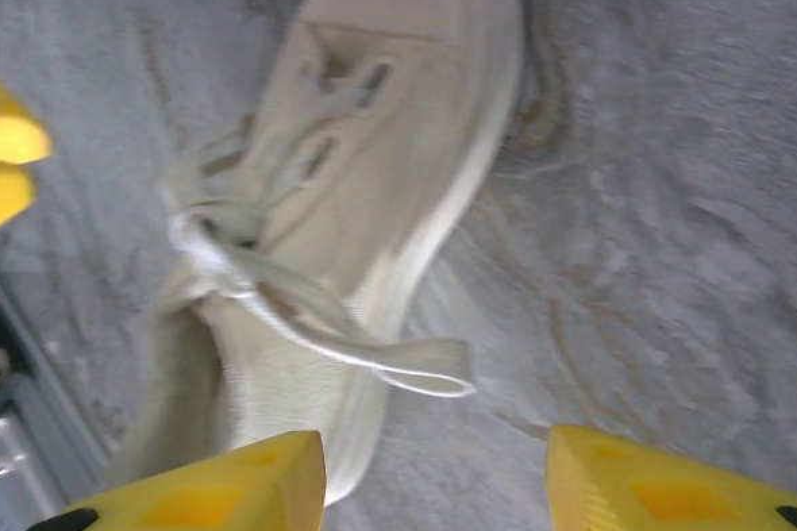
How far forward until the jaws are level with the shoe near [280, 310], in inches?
2.6 in
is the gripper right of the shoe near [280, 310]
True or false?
true
